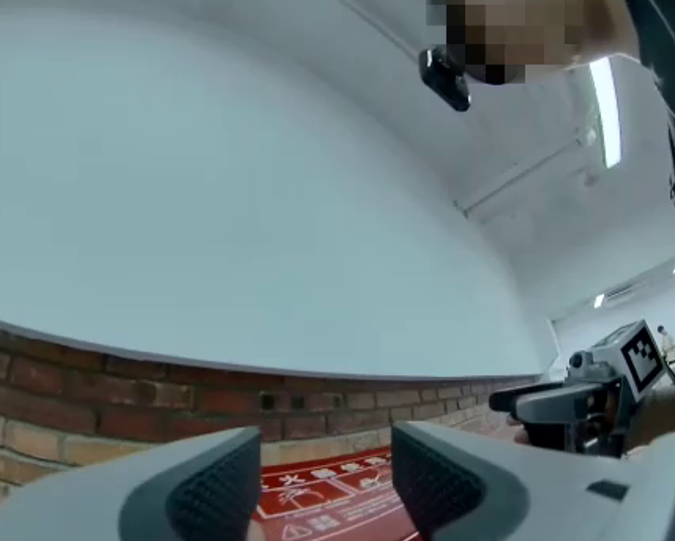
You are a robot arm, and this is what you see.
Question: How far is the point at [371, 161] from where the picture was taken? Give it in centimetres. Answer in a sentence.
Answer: The z-distance from the camera to the point at [371, 161] is 111.8 cm.

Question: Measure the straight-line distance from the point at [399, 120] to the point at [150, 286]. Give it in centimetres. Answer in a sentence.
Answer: The point at [399, 120] and the point at [150, 286] are 193.7 cm apart.

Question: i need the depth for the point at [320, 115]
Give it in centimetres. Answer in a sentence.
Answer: The estimated depth of the point at [320, 115] from the camera is 102.7 cm.

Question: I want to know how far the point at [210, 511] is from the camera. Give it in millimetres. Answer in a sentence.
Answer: The camera sees the point at [210, 511] at a depth of 46 mm.

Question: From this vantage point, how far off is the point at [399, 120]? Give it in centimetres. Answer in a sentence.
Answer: The distance from the camera to the point at [399, 120] is 166.8 cm.

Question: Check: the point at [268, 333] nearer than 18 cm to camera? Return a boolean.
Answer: False

